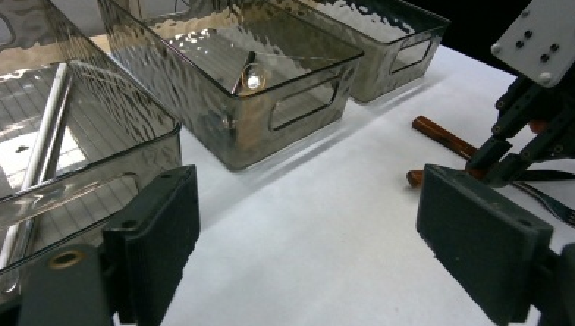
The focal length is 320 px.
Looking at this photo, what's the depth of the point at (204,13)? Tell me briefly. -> Roughly 44.2 cm.
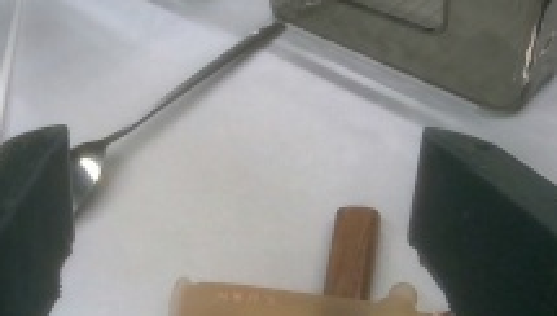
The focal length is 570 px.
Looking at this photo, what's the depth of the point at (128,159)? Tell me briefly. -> Roughly 26.8 cm.
